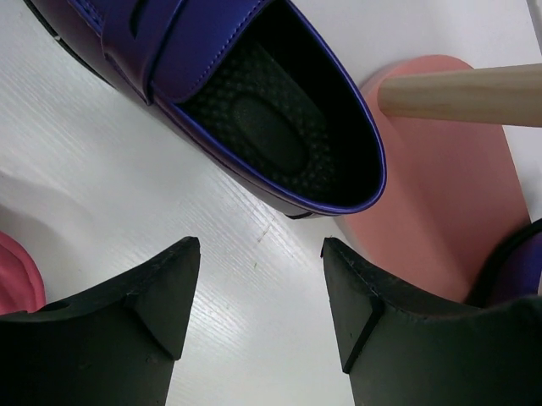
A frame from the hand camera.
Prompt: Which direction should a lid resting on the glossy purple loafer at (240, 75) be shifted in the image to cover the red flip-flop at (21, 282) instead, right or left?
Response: left

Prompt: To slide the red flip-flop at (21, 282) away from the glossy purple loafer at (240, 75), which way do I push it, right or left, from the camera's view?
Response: left

